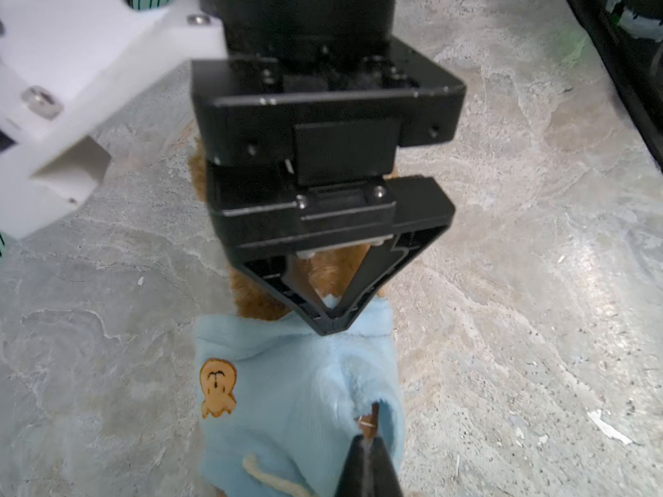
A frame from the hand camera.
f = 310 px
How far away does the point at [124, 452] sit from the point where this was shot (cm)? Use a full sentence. The camera sees the point at [124, 452] at a depth of 28.8 centimetres.
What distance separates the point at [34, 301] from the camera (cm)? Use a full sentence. The z-distance from the camera to the point at [34, 301] is 41.2 centimetres.
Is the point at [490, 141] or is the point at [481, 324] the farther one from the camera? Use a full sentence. Looking at the point at [490, 141] and the point at [481, 324], the one further back is the point at [490, 141].
